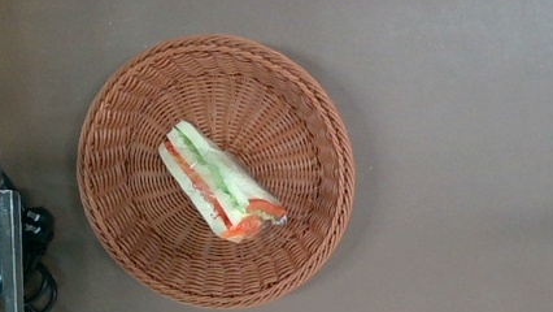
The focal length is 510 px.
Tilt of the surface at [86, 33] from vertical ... 90 deg
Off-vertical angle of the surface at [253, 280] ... 36 deg
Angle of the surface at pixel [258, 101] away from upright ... 84 deg
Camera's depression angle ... 79 deg
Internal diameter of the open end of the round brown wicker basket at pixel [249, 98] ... 27.3 centimetres
